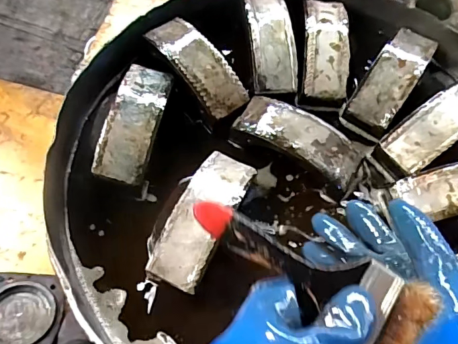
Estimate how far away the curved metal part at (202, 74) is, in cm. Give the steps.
Edges: (164, 23), (236, 109)
True size ≈ 14.7 cm
Size in pixels = sqrt((236 - 164)^2 + (109 - 23)^2) = 112 px
Focal length ≈ 420 px
Distance from the camera = focal length * true size / size in pixels = 420 * 14.7 / 112 = 55.1 cm
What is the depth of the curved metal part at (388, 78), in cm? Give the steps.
Edges: (421, 35), (356, 133)
True size ≈ 15.7 cm
Size in pixels = sqrt((421 - 356)^2 + (133 - 35)^2) = 118 px
Distance from the camera = focal length * true size / size in pixels = 420 * 15.7 / 118 = 55.9 cm
